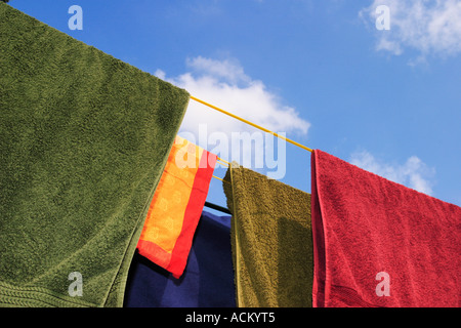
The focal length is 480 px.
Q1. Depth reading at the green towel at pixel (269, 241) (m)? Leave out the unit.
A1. 1.19

